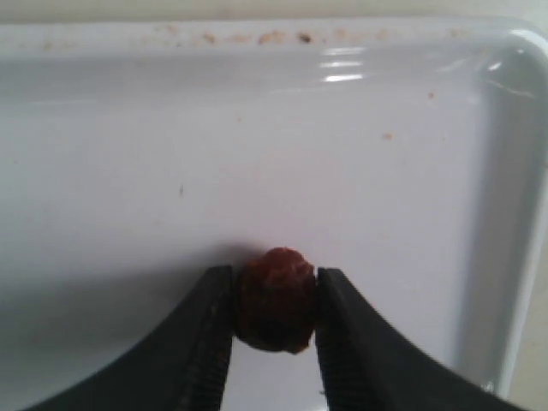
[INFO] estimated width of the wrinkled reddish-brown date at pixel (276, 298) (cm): 2.0
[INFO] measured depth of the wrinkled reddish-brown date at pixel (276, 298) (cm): 10.9
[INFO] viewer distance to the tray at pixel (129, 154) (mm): 104
